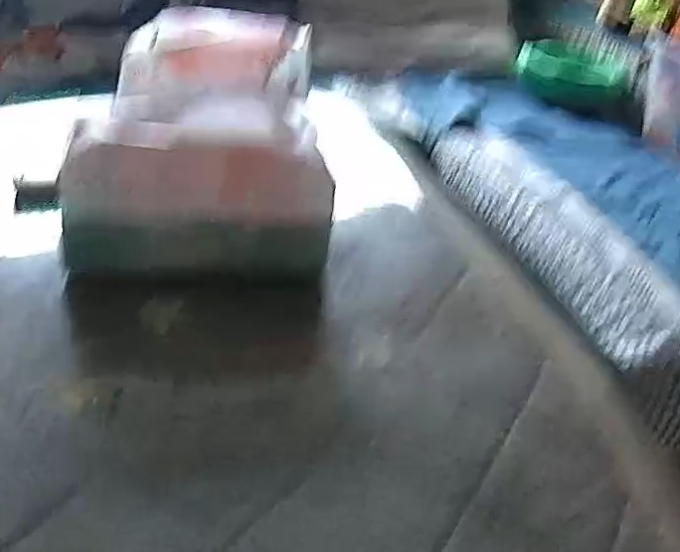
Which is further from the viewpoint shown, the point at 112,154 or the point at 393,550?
the point at 112,154

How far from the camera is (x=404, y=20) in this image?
75.22 inches

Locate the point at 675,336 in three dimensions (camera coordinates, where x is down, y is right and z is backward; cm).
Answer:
(6.7, 46.5, -94.2)

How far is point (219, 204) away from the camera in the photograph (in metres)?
0.309

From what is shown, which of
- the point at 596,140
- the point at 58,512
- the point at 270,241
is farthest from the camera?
the point at 596,140

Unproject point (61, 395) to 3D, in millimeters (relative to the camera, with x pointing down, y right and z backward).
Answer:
(42, -101, -252)

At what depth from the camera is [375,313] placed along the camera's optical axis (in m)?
0.319

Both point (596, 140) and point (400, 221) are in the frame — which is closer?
point (400, 221)

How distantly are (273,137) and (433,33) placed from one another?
1684 mm

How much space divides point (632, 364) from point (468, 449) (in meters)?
0.769

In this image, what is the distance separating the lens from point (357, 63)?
182.0 cm

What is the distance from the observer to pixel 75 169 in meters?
0.295

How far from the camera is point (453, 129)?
1479mm

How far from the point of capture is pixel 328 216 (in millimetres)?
321

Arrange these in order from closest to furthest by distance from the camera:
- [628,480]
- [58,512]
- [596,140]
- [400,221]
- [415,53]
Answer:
[58,512] < [628,480] < [400,221] < [596,140] < [415,53]

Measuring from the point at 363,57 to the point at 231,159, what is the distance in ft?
5.262

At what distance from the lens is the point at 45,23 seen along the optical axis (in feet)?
5.425

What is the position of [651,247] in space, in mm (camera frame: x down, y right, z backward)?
(-61, 515, -1142)

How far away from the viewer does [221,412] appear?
0.254 metres

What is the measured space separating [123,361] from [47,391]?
33mm

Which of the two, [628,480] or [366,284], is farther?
[366,284]

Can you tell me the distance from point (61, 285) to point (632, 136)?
1567 mm

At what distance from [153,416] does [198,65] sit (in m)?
0.292
